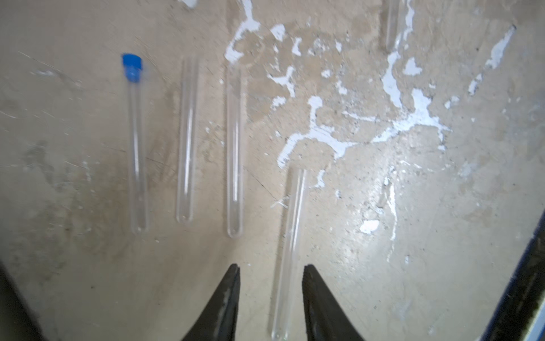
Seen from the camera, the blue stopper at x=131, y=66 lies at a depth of 7.1 in.
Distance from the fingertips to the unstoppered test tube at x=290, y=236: 3.4 in.
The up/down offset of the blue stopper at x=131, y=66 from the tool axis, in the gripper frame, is 3.4 in up.
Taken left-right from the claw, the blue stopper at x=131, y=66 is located 5.2 in to the left.
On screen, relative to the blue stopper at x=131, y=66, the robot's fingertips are lower.
